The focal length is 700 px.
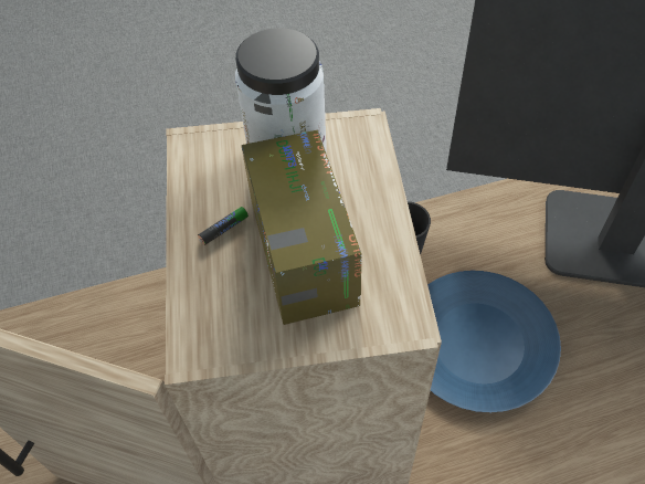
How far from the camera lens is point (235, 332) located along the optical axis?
53.3 centimetres

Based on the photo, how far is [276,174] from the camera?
0.527 m

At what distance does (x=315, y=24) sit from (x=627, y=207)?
168.0 centimetres

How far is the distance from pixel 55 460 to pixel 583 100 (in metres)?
0.775

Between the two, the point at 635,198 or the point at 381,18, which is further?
the point at 381,18

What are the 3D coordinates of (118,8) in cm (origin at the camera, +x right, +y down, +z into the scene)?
(-71.1, -81.9, 251.1)

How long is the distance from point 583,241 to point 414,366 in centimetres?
65.2

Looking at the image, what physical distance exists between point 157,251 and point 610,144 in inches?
50.68

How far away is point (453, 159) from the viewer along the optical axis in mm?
1017

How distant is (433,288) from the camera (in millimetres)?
1035

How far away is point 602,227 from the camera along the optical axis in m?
1.101

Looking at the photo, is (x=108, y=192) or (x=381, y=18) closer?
(x=108, y=192)

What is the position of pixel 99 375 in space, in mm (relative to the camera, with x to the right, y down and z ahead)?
(-160, 96, 517)

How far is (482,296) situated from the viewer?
103.6 cm

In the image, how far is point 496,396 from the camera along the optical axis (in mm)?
939

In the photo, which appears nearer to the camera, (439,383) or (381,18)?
(439,383)

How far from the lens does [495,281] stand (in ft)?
3.413
